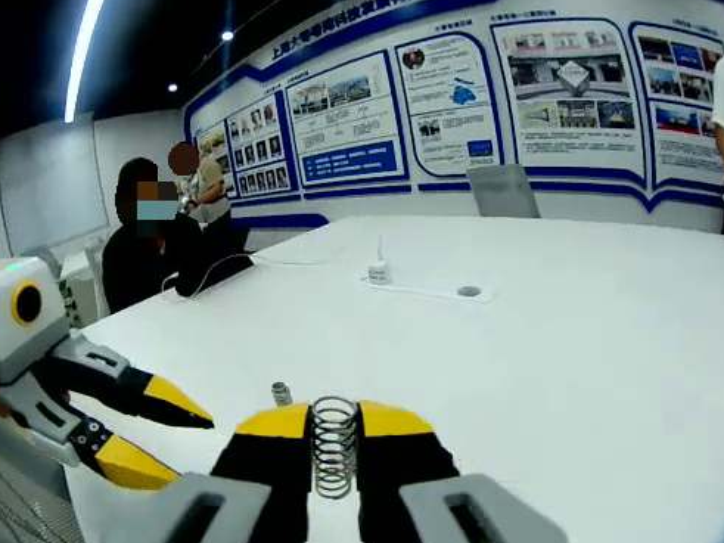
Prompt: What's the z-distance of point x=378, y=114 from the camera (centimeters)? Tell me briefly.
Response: The estimated depth of point x=378, y=114 from the camera is 226.4 centimeters.

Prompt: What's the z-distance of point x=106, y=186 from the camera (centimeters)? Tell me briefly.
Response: The estimated depth of point x=106, y=186 from the camera is 322.2 centimeters.

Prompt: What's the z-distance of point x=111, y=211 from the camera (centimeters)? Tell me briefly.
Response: The estimated depth of point x=111, y=211 from the camera is 334.2 centimeters.

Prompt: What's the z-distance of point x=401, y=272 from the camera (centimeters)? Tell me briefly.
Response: The estimated depth of point x=401, y=272 from the camera is 63.3 centimeters.

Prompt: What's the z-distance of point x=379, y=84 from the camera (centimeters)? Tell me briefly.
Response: The estimated depth of point x=379, y=84 from the camera is 213.8 centimeters.

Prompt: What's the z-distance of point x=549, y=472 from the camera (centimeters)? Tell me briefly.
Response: The estimated depth of point x=549, y=472 from the camera is 17.3 centimeters.

